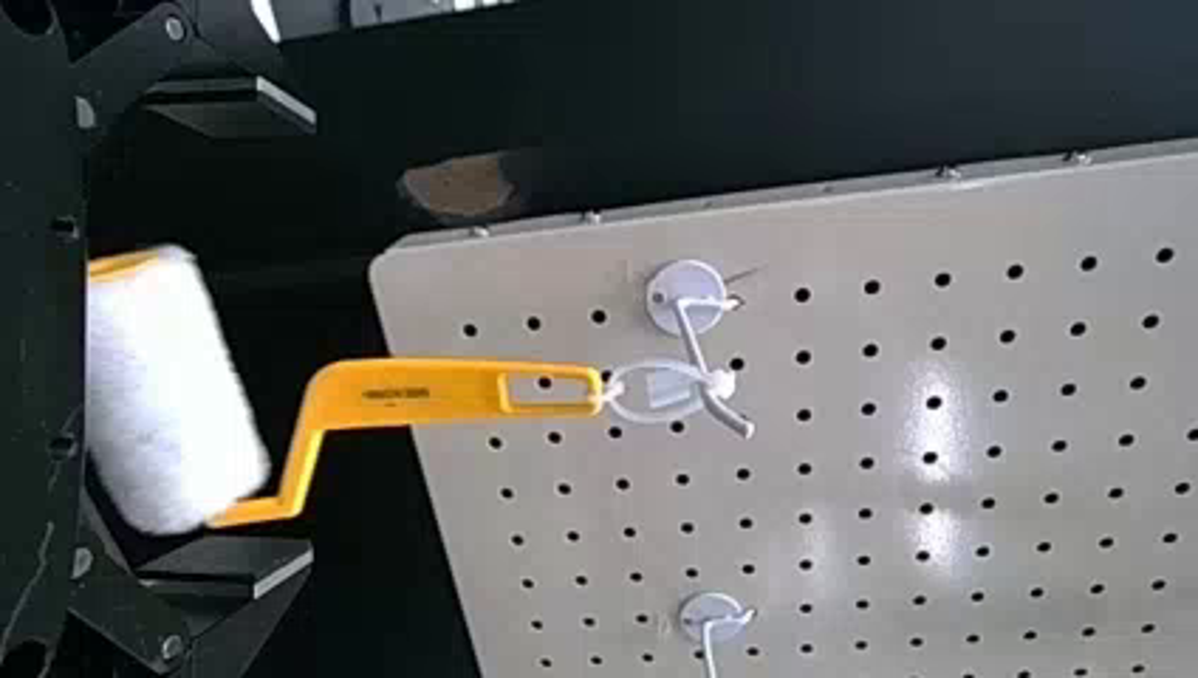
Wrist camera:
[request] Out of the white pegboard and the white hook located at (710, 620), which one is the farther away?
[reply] white hook
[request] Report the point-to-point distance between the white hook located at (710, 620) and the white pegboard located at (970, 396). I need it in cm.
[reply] 17.1
